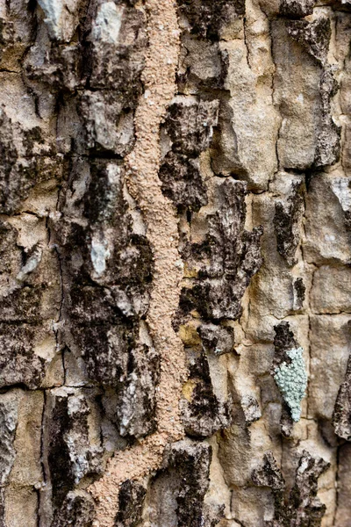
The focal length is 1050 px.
Judging from the image, the pale green lichen cluster is about 0.022 metres long.
Edge to edge, the pale green lichen cluster spans 0.010 metres.
In camera coordinates, the pale green lichen cluster has a depth of 0.329 metres.
